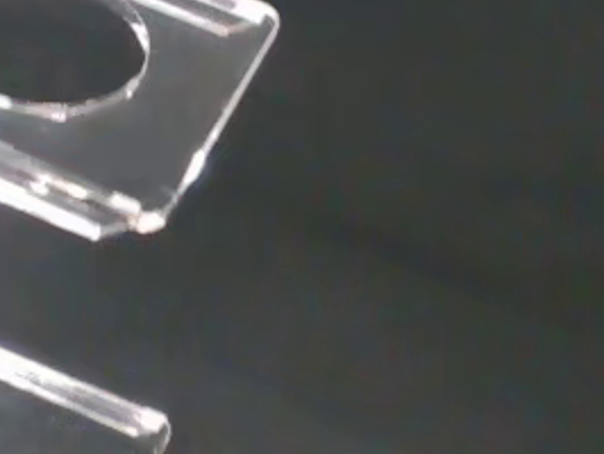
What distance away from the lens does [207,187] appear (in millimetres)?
531

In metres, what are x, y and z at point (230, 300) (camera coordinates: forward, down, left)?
(0.496, 0.026, 0.026)

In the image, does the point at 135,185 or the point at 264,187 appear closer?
the point at 135,185

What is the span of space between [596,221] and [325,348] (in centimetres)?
14.3

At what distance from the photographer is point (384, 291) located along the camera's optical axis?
1.696 feet

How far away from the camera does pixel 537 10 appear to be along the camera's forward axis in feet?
2.170

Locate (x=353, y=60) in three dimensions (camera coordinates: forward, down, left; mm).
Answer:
(604, -73, -22)

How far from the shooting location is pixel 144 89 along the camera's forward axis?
287mm

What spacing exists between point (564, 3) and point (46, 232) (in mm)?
300

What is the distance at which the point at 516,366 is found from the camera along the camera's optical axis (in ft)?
1.667

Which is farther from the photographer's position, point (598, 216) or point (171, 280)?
point (598, 216)

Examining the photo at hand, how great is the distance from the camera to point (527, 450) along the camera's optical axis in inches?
19.06

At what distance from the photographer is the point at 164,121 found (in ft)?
0.929

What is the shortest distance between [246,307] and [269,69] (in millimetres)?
132

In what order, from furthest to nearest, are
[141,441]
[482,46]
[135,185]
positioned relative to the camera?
1. [482,46]
2. [141,441]
3. [135,185]

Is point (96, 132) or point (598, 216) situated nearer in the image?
point (96, 132)

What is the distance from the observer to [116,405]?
0.454 meters

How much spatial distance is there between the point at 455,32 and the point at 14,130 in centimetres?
38.6

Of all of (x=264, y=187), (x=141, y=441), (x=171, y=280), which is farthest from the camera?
(x=264, y=187)

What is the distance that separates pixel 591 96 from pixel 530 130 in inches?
1.77

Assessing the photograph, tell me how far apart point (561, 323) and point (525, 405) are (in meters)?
0.045

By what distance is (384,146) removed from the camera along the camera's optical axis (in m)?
0.571

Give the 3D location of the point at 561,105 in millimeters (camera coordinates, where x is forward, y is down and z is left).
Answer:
(617, -54, -114)
